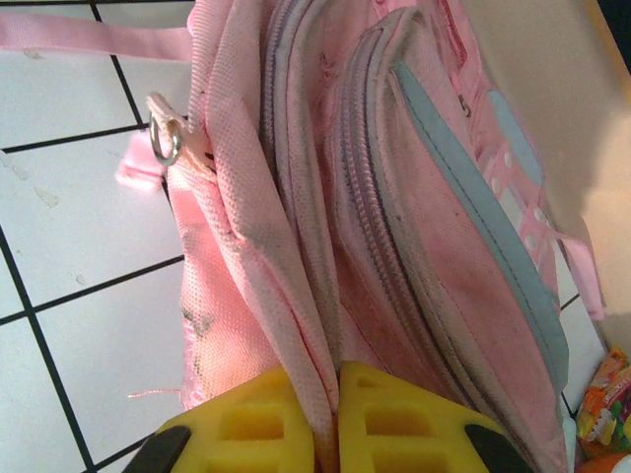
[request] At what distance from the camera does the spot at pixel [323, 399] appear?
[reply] Roughly 0.070m
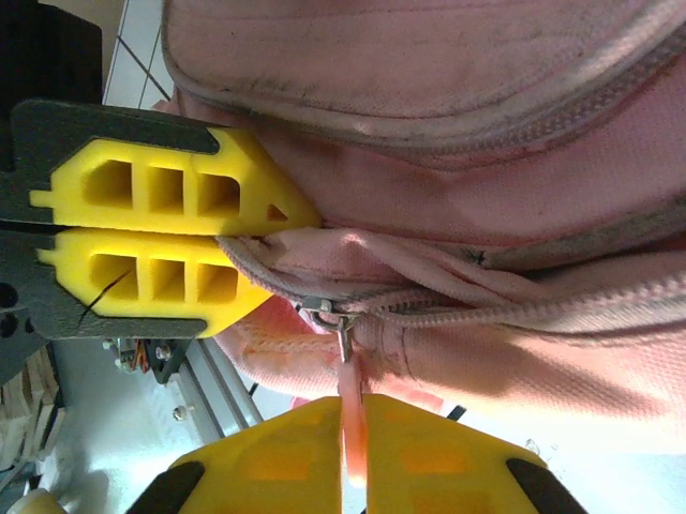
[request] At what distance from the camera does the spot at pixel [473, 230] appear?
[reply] Roughly 0.089m
